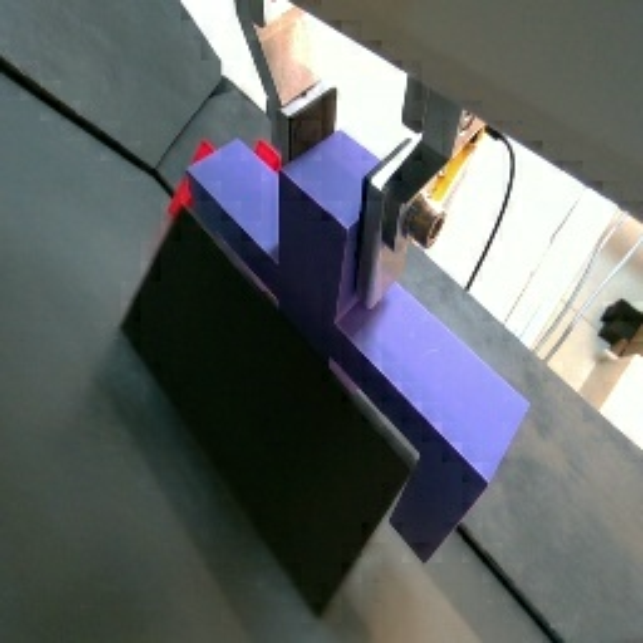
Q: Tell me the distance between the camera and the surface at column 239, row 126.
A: 553 millimetres
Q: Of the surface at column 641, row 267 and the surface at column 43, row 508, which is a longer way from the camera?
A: the surface at column 641, row 267
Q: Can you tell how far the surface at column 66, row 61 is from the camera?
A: 369 millimetres
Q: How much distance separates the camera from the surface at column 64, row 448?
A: 102 millimetres
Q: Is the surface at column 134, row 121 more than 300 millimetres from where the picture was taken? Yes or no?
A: yes
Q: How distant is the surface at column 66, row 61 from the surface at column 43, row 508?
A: 397 millimetres
